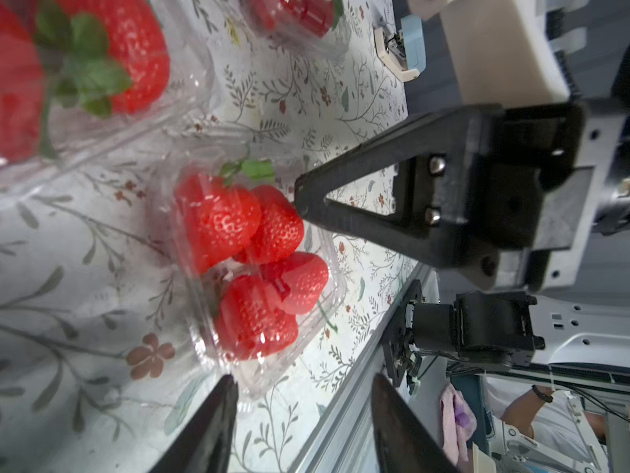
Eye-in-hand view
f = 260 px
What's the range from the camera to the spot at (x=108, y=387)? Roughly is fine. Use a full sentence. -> From the viewpoint of this photo, the spot at (x=108, y=387) is 10cm away.
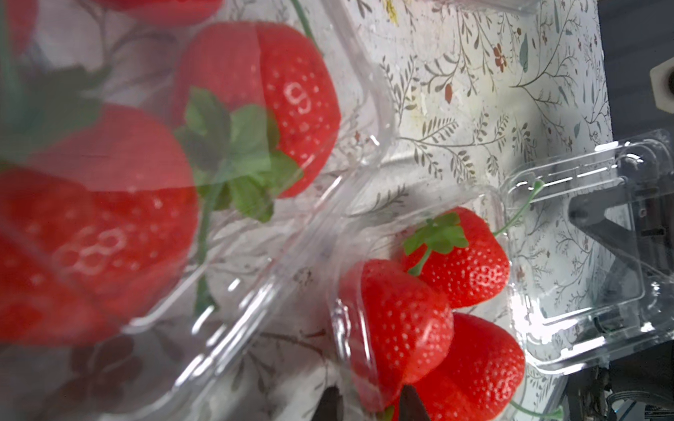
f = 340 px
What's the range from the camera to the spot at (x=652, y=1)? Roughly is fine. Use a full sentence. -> From the viewpoint of this photo, the spot at (x=652, y=1) is 45cm away.
